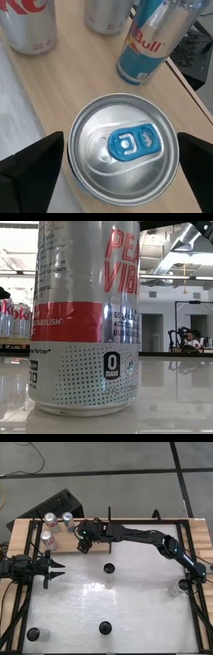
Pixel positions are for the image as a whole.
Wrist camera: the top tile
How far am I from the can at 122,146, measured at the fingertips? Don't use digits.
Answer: One centimetre.
